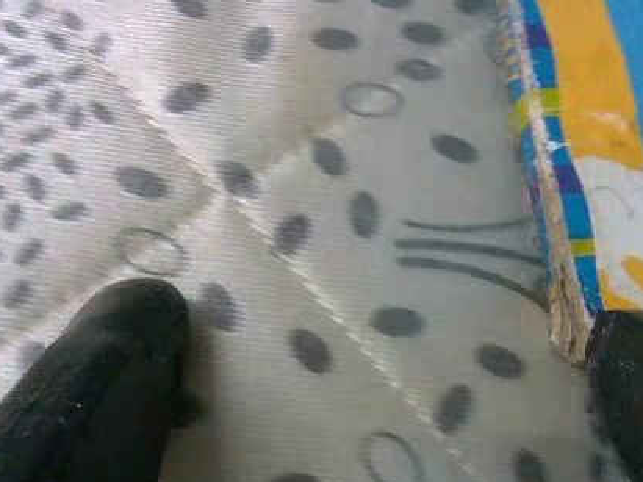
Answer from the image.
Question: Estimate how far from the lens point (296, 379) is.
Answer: approx. 100 mm

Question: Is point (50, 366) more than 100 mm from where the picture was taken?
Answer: no

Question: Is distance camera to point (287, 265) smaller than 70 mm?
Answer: no

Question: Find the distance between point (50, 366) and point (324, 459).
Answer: approx. 43 mm

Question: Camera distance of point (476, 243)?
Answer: approx. 110 mm

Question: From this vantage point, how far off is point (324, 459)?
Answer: approx. 94 mm

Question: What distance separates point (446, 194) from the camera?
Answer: approx. 114 mm

